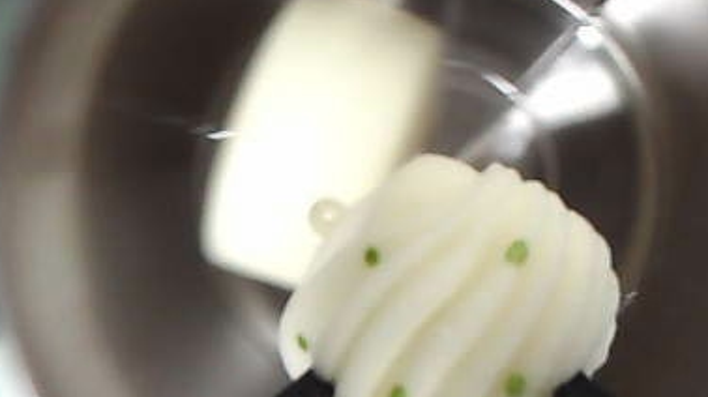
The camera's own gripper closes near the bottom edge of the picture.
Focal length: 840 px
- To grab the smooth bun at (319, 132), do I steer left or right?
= left
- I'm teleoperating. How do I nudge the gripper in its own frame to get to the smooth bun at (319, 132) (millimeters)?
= left by 23, up by 23, forward by 50
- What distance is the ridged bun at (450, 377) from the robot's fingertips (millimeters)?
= 20
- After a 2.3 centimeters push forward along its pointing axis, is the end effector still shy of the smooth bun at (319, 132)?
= Yes
